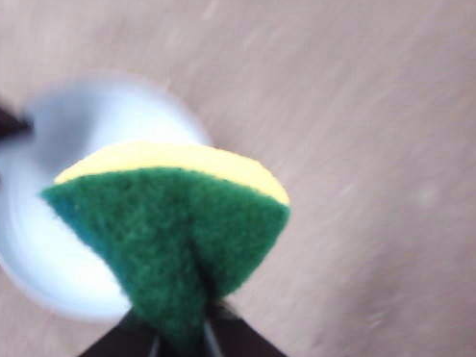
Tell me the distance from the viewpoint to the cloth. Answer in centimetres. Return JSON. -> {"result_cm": 10.0}
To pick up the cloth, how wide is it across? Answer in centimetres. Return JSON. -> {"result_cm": 5.2}
